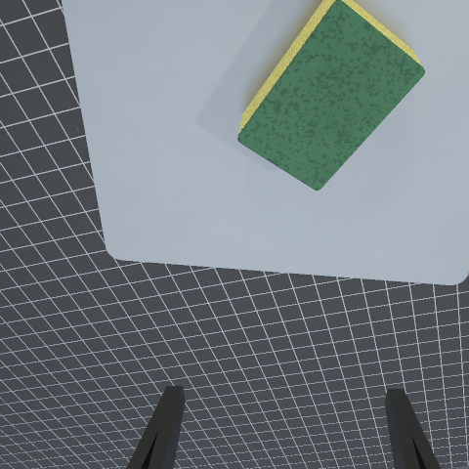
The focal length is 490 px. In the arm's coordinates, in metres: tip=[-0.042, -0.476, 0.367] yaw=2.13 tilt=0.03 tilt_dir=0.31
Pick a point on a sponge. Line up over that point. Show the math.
Sponge: at (328, 93)
Going straight down, the gripper lands at: (291, 31)
Gap right in the picture ≈ 0.024 m
Gap up in the picture ≈ -0.027 m
Picture right, in the arm's axes = (cos(yaw), sin(yaw)) = (cos(2.13), sin(2.13)) = (-0.531, 0.848)
Picture up, in the arm's axes = (-sin(yaw), cos(yaw)) = (-0.848, -0.531)
Move = gap right · picture right + gap up · picture up = 0.024 · (-0.531, 0.848) + (-0.027) · (-0.848, -0.531) = (0.010, 0.035) m
Goal = tip + move = (-0.042, -0.476) + (0.010, 0.035) = (-0.032, -0.441) m
Length of the move = √(0.010² + 0.035²) = 0.036 m
Already lined up (within 0.02 m)? 0.036 ≥ 0.02, so no
